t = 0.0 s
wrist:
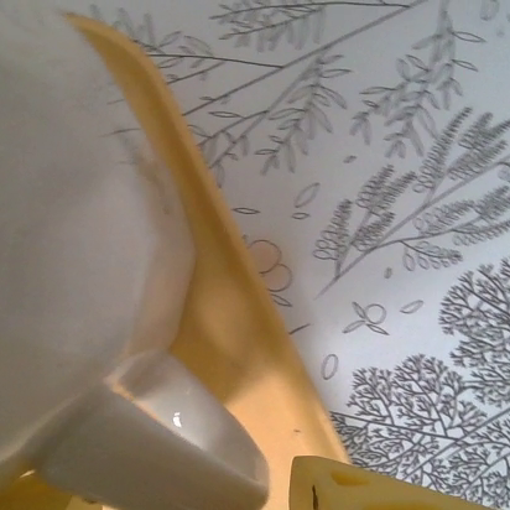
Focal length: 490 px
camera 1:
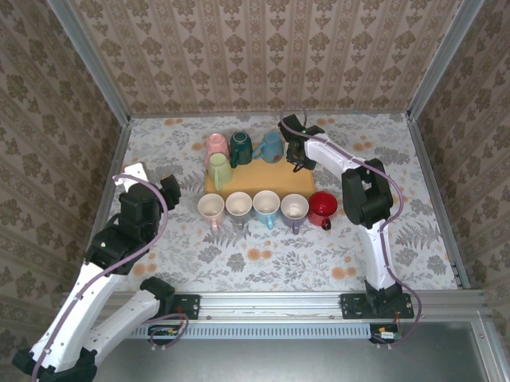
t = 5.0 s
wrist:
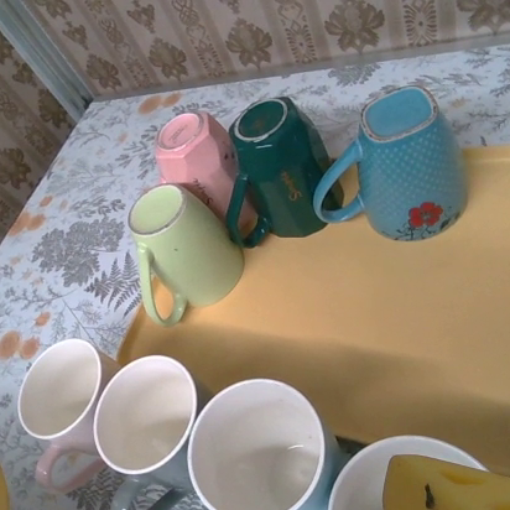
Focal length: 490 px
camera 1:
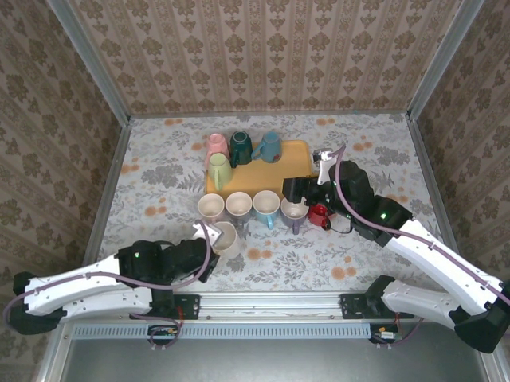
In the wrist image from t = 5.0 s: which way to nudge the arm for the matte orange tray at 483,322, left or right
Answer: Right.
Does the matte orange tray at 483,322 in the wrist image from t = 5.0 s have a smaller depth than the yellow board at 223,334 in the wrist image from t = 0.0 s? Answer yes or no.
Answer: No.
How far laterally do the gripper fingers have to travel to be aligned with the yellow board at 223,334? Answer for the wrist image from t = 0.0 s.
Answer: Right: 0.9 centimetres.
